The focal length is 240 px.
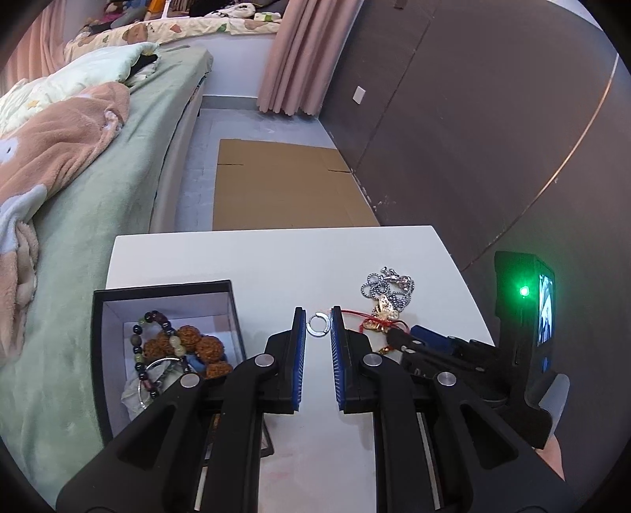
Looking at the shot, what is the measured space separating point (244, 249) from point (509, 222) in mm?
667

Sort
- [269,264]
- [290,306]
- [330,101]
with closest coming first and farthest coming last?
[290,306] → [269,264] → [330,101]

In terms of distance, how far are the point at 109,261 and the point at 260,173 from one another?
922 millimetres

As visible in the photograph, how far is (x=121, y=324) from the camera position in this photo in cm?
14.5

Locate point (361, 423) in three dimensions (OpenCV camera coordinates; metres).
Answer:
(0.040, 0.149, 0.173)

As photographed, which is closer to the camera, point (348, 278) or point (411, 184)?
point (348, 278)

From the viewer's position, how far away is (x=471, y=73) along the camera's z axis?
50.8cm

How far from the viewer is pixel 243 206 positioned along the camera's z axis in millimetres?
891

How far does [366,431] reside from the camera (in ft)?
0.554

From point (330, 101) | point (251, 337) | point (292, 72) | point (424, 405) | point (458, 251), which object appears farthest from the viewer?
point (330, 101)

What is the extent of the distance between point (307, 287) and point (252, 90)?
1622mm

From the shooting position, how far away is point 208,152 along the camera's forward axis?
3.391 feet

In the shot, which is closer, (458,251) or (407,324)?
(407,324)

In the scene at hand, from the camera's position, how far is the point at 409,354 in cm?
14.6

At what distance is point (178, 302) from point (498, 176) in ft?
2.514

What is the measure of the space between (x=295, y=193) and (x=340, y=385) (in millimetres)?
999

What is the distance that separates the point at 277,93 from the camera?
4.143 ft

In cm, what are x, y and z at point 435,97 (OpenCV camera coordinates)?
(44.1, -57.3, 67.7)

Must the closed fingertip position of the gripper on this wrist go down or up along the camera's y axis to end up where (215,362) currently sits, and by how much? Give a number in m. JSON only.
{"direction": "down", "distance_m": 0.039}

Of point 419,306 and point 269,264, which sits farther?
point 419,306

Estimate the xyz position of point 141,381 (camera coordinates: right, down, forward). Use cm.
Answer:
(-12.0, 8.8, 11.7)

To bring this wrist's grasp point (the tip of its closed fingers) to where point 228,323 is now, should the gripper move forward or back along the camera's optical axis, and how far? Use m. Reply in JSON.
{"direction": "forward", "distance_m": 0.062}

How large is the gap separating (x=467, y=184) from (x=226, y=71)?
58.75 inches

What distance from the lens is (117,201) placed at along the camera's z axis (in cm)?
23.7

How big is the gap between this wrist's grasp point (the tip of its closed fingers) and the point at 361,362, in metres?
0.058

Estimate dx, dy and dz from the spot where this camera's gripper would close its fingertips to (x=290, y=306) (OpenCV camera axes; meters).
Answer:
(-0.023, 0.015, 0.093)

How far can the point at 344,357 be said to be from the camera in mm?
79
